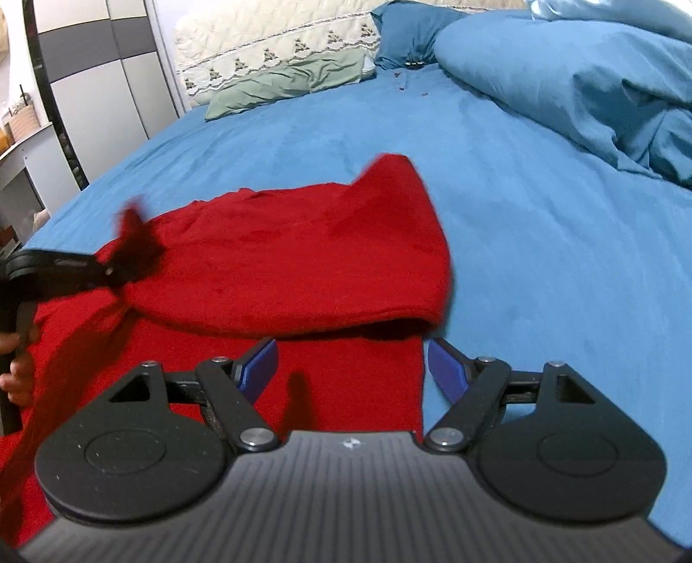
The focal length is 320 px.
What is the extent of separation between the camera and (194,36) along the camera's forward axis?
112.6 cm

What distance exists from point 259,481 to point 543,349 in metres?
0.174

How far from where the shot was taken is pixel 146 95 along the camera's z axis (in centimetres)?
124.9

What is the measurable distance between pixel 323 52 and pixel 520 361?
4.696ft

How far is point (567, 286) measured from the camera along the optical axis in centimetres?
19.0

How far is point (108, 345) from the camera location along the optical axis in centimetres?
19.9

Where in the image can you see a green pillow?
[285, 80]

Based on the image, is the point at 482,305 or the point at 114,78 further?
the point at 114,78

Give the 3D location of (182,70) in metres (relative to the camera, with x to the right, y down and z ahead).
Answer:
(-0.845, -1.033, 1.211)

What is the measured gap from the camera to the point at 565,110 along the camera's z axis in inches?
10.95

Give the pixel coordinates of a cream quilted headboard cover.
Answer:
(268, 39)

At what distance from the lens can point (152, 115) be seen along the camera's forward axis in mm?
1312

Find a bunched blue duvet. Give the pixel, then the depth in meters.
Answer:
(583, 78), 0.242 meters

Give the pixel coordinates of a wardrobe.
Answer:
(95, 65)

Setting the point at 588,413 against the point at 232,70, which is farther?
the point at 232,70

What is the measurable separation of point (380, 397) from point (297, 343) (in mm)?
58

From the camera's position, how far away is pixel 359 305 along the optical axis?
17.3 cm

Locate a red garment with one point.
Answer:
[302,259]

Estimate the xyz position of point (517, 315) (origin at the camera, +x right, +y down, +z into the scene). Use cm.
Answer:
(10.8, 2.6, 18.6)

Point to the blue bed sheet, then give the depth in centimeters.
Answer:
(519, 242), 23.7 centimeters

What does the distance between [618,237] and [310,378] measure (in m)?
0.276

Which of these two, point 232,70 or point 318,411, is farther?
point 232,70

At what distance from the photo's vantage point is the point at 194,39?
1133 mm
